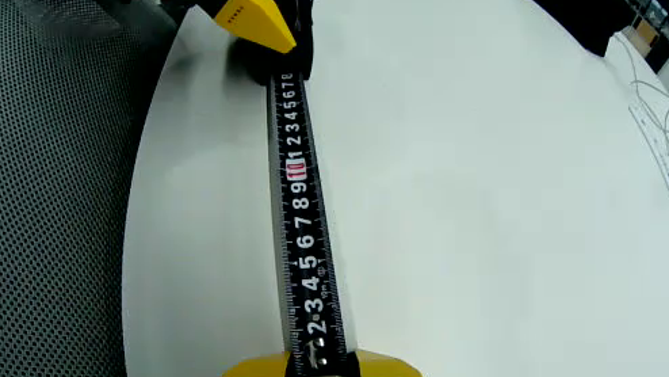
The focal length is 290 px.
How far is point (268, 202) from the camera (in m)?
0.16
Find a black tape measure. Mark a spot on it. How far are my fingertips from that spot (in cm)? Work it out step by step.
Where the fingertips would meet: pixel (323, 349), depth ~ 12.5 cm
Black tape measure: pixel (308, 278), depth ~ 13.0 cm
Forward = object depth - fingertip depth = 13.0 - 12.5 = 0.5 cm
Right of the fingertips ~ -0.7 cm
Down from the fingertips ~ -3.4 cm
Distance = sqrt(forward**2 + right**2 + down**2) = sqrt(0.5**2 + (-0.7)**2 + (-3.4)**2) = 3.5 cm
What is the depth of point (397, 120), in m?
0.18
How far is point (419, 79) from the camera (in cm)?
19.1
